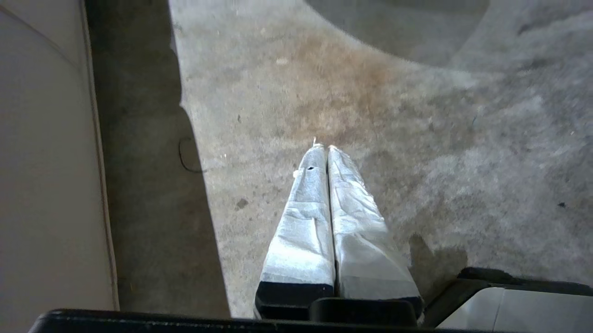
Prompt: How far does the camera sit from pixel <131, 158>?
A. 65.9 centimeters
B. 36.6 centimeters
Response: A. 65.9 centimeters

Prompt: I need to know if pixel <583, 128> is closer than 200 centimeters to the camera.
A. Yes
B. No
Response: A. Yes

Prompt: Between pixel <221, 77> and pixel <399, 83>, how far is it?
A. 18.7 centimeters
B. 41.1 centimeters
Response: B. 41.1 centimeters

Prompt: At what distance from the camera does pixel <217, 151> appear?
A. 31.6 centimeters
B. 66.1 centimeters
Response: B. 66.1 centimeters

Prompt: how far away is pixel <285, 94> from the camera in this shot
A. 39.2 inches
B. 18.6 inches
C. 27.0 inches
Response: C. 27.0 inches

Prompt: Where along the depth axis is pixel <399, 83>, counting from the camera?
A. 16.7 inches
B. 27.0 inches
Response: B. 27.0 inches

